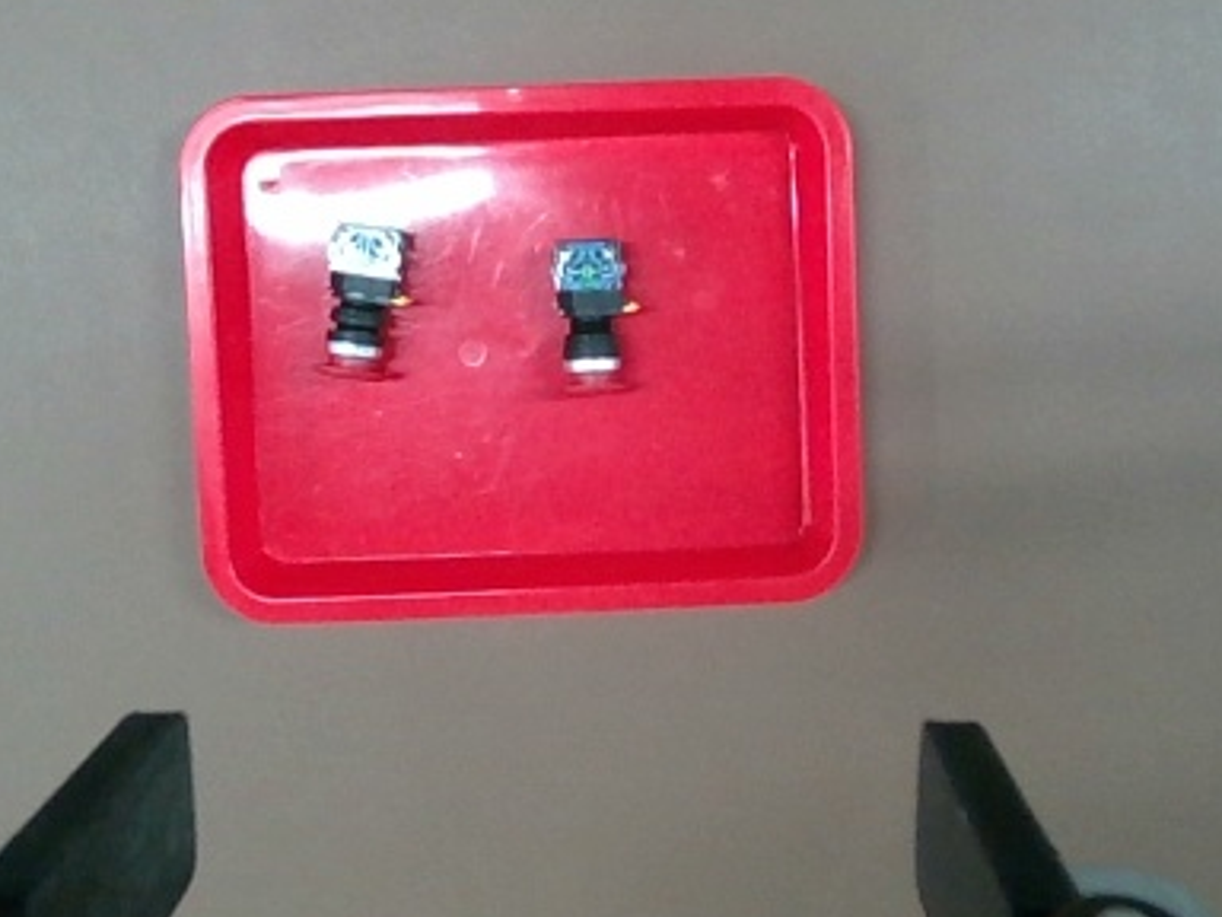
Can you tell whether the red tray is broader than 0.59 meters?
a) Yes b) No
b)
